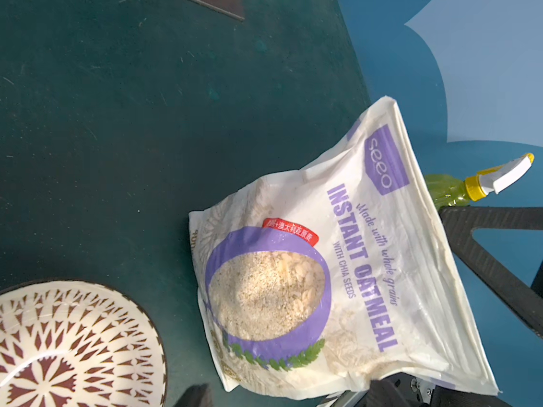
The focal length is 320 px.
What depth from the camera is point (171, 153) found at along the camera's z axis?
29.9cm

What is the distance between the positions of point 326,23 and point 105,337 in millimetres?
504

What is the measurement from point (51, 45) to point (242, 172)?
18.3 centimetres

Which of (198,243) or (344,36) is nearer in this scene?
(198,243)

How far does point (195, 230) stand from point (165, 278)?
4.3cm

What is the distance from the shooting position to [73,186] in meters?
0.246

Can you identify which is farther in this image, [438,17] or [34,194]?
[438,17]

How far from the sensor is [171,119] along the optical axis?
308mm

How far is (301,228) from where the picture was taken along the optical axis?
7.64 inches

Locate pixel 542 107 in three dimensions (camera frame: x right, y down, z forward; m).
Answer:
(0.394, -0.131, 0.444)

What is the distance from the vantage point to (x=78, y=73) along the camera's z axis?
267 millimetres

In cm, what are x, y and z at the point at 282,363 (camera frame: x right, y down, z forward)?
(0.8, 9.4, 20.3)

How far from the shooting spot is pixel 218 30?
0.369m

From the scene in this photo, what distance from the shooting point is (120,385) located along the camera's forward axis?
213 millimetres

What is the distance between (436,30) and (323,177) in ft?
1.554

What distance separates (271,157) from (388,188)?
215mm

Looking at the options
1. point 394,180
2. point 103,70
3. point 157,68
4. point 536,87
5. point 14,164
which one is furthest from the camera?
point 536,87

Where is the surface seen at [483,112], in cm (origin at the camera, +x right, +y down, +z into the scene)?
(33.9, -13.5, 49.4)

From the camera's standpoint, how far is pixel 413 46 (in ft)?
1.766

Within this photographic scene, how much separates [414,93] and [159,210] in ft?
1.571

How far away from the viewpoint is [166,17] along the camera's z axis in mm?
332

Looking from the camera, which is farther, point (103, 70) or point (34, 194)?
point (103, 70)

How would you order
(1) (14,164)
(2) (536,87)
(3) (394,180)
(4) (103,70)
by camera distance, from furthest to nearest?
1. (2) (536,87)
2. (4) (103,70)
3. (1) (14,164)
4. (3) (394,180)
